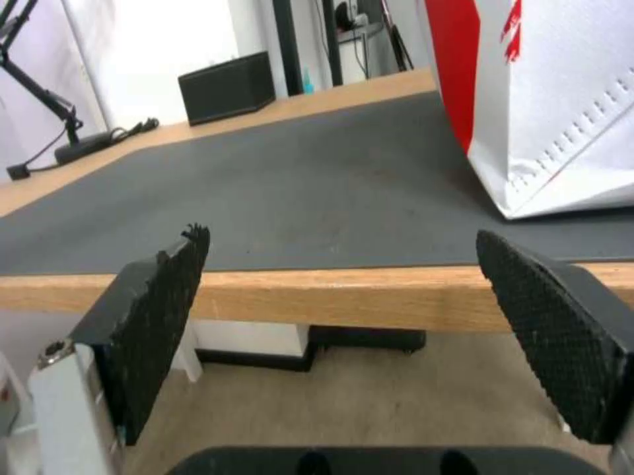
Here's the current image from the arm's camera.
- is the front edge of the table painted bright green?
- no, it's light brown wood
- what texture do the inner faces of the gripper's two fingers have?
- fine bumpy grid
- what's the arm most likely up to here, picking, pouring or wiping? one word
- picking
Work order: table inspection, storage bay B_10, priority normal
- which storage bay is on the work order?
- The work order lists storage bay B_10.
- i need the depth for the counter at pixel 317,297
- 21.9 centimetres
